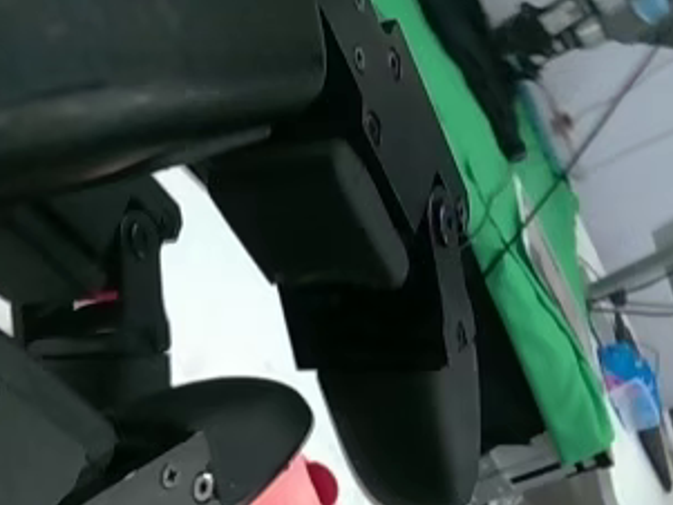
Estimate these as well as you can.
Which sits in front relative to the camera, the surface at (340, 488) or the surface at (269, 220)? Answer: the surface at (269, 220)
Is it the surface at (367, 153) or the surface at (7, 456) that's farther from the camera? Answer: the surface at (367, 153)
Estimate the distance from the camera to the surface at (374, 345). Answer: 5.4 in
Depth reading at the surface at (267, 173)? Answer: 4.8 in
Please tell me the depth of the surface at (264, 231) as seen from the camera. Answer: 5.1 in
